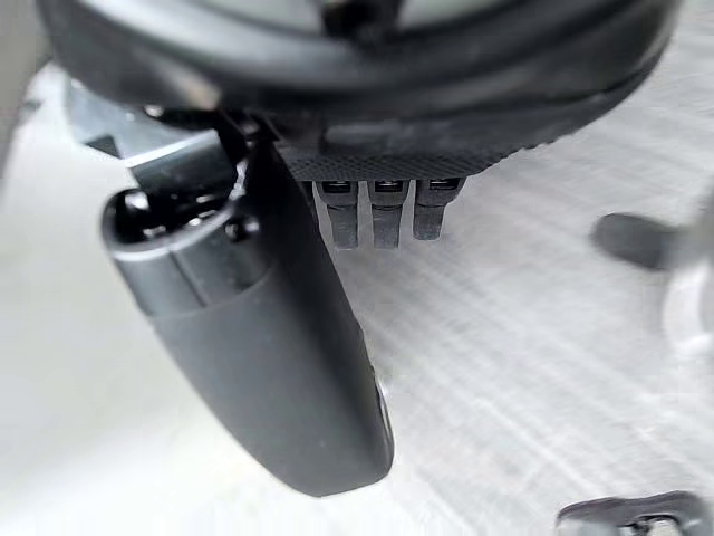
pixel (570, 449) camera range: 19.9 inches
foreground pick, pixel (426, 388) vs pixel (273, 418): pixel (273, 418)
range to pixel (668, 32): 2.0 inches
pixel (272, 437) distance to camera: 2.6 inches
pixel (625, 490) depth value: 18.4 inches
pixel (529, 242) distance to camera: 21.8 inches
